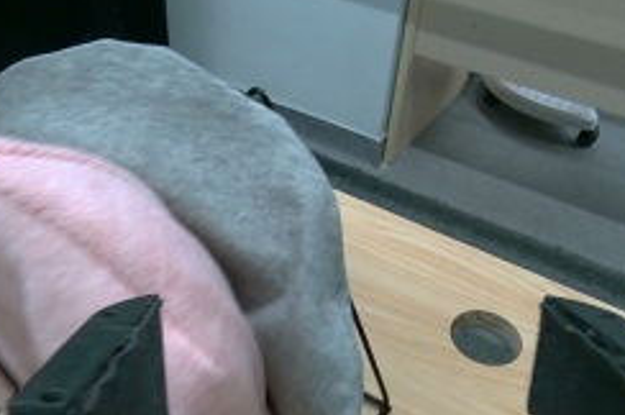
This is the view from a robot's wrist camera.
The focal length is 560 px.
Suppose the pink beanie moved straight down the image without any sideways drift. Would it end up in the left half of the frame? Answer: yes
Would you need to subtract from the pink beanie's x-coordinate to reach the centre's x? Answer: no
